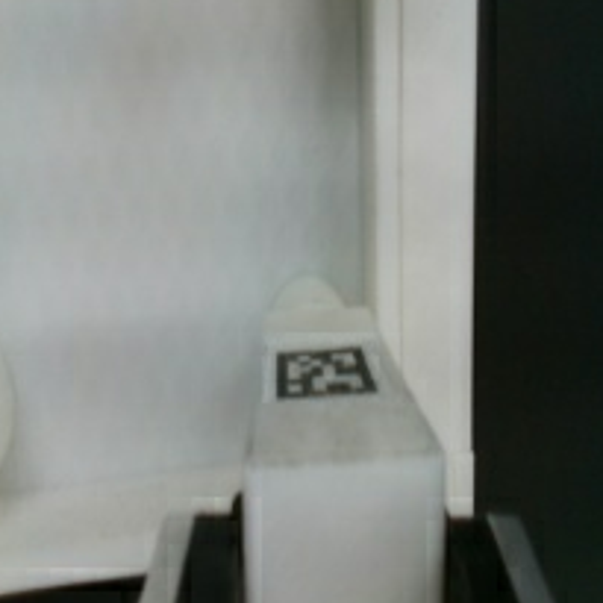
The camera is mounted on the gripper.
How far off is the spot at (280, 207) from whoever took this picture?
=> 15.3cm
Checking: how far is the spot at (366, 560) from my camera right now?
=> 7.1cm
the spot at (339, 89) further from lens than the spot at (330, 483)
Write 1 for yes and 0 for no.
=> 1
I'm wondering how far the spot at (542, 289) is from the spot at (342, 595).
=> 12.0cm
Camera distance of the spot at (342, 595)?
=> 7.2cm
